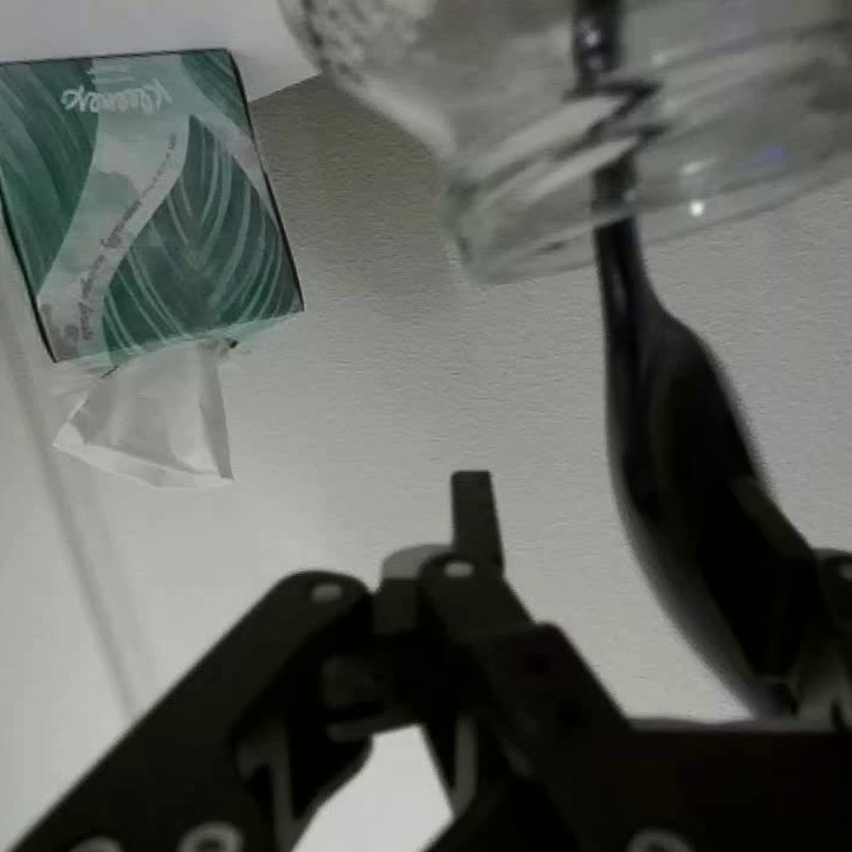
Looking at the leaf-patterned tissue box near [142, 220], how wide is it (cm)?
11.1 cm
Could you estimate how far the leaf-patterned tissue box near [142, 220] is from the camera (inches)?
14.8 in
